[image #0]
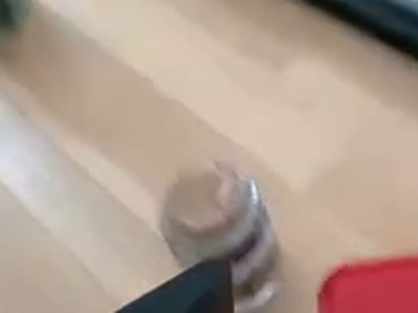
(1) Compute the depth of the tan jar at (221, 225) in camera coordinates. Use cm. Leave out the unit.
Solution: 24.0
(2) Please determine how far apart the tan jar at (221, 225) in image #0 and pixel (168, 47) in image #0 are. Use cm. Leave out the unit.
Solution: 18.2
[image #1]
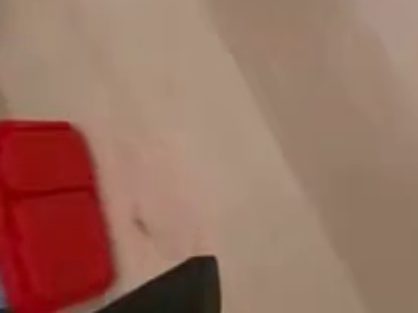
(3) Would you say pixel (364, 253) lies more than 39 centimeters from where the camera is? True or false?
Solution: False.
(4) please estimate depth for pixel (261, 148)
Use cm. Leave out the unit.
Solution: 23.8
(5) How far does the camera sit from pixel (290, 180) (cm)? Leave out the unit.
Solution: 23.3
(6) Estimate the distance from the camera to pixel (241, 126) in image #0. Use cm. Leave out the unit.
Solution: 34.7
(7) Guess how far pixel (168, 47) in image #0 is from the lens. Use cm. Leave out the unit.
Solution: 39.8
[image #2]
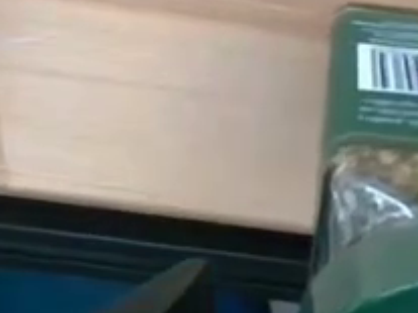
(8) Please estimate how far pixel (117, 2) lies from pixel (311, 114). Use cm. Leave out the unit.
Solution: 6.3
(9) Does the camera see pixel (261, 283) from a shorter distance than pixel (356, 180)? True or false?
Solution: False.
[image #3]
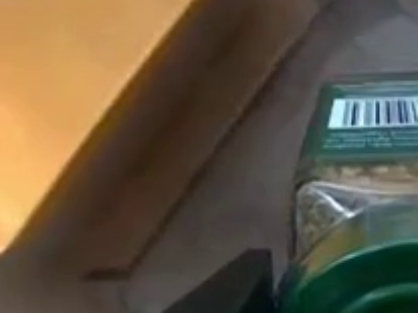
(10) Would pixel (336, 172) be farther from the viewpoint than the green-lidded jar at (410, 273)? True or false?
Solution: True.
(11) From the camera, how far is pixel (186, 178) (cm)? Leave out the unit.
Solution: 28.2
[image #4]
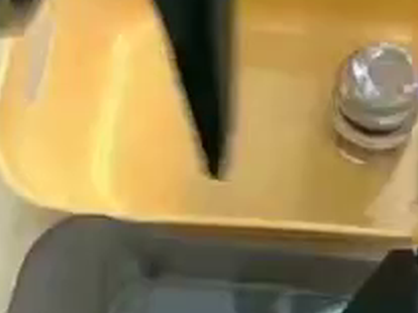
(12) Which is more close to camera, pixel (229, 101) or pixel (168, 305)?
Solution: pixel (229, 101)
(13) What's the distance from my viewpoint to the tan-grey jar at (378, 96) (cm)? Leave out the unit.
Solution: 27.3
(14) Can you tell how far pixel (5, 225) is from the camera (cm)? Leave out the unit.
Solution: 33.9
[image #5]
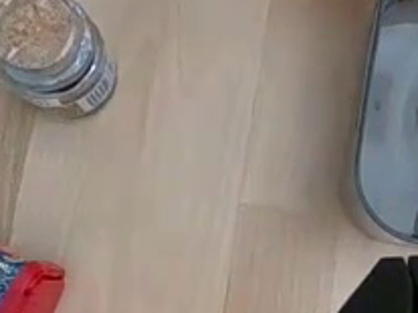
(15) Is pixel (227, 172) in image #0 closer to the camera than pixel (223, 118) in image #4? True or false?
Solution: False.
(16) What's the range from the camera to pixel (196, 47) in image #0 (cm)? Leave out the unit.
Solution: 39.2
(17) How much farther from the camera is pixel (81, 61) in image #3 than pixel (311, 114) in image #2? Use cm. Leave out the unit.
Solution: 11.6
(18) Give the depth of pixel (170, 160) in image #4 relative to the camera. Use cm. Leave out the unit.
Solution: 33.6
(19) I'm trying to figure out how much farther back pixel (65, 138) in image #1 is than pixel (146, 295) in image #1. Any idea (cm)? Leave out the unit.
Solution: 17.0
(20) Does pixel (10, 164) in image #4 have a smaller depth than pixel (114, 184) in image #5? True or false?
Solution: True.
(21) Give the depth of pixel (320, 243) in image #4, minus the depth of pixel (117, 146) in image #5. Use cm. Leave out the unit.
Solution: -5.2
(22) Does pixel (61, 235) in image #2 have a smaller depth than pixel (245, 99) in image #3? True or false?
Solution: True.
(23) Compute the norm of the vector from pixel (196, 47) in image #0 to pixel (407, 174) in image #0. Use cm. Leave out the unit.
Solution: 15.1
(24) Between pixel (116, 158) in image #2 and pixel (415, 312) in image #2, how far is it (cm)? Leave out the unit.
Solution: 15.2
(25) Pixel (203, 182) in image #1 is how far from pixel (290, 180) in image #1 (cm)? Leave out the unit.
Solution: 3.4
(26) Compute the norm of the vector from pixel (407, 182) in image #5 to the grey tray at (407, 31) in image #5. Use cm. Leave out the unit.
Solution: 7.6
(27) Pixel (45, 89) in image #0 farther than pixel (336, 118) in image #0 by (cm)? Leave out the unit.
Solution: 6.3
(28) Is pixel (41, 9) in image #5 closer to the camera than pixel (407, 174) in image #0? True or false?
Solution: True.
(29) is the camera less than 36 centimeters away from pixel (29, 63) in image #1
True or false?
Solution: True.
